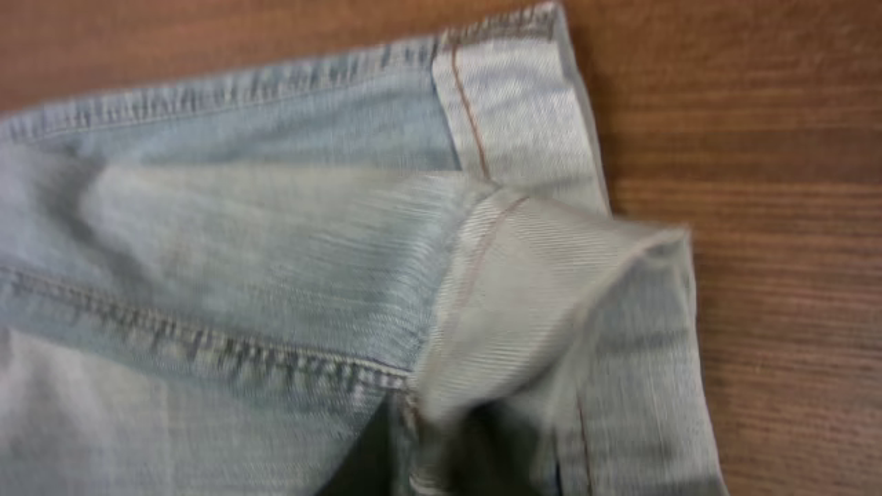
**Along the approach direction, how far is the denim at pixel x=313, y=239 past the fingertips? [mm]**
56 millimeters in the pointing direction.

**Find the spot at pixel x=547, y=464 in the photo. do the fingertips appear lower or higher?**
The fingertips are higher in the photo.

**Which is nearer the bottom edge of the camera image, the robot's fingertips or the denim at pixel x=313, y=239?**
The robot's fingertips are closer to the bottom edge than the denim at pixel x=313, y=239.

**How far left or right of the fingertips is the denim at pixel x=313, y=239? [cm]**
Looks like 3.9 centimeters to the left.

